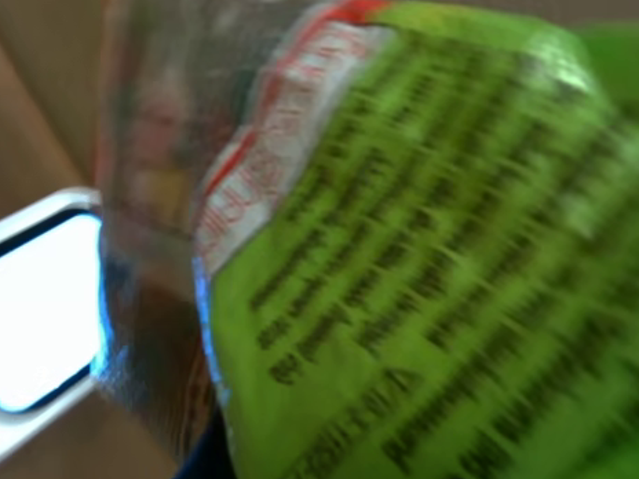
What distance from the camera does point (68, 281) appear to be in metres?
0.197

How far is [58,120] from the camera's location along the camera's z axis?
28.2cm

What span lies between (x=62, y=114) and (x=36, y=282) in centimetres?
14.9

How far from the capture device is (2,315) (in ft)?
0.583

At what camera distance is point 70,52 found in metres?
0.272

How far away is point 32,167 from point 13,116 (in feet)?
0.108

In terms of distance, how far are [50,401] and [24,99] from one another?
19.0 cm

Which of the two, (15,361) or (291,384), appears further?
(15,361)

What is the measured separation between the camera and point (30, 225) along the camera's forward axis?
0.185 meters

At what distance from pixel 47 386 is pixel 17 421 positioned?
18mm

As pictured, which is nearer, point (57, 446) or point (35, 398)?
point (35, 398)

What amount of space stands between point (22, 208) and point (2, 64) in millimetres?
92

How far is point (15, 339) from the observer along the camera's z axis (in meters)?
0.182

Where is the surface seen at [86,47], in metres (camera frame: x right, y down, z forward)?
(-0.150, -0.124, 0.271)

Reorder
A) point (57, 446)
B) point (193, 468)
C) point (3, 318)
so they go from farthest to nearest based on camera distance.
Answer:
point (57, 446)
point (3, 318)
point (193, 468)

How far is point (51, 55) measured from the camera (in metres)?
0.272

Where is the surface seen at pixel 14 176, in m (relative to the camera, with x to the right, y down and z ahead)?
(-0.185, -0.038, 0.252)

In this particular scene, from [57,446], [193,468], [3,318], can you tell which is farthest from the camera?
[57,446]

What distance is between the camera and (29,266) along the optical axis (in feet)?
0.607

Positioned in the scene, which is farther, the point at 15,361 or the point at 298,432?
the point at 15,361

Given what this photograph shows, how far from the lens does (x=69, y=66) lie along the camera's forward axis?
0.275 m

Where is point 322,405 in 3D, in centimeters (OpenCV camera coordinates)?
(0.0, 2.3, 6.2)

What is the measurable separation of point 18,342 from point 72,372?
0.095ft
